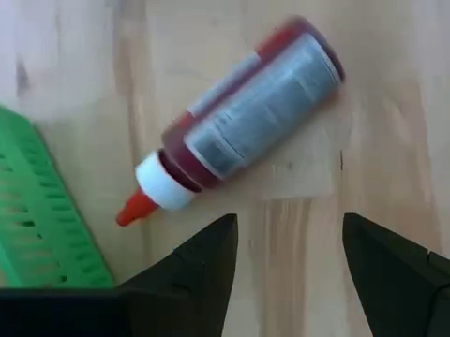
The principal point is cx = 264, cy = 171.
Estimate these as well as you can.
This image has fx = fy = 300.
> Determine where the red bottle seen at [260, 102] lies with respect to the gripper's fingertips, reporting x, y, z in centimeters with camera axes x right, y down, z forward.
(-1.2, -4.6, 0.8)
